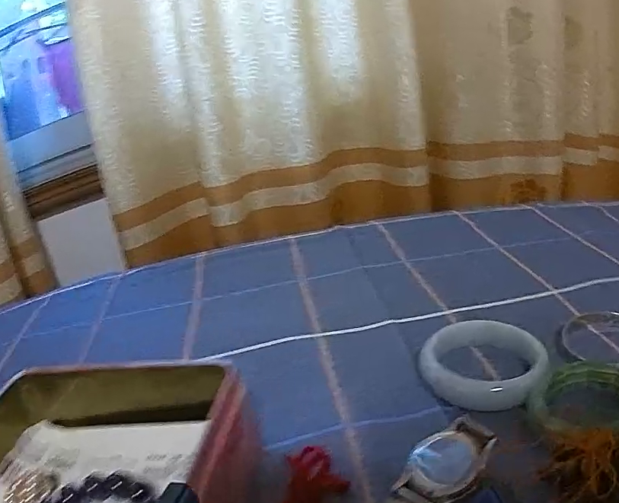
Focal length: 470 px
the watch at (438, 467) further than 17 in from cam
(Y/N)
N
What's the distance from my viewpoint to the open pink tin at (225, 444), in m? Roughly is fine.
0.17 m
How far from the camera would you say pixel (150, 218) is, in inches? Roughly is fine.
30 in
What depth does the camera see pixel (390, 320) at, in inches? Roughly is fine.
12 in
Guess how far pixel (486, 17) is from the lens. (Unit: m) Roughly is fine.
0.74 m
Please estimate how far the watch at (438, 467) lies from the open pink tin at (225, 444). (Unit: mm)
88 mm
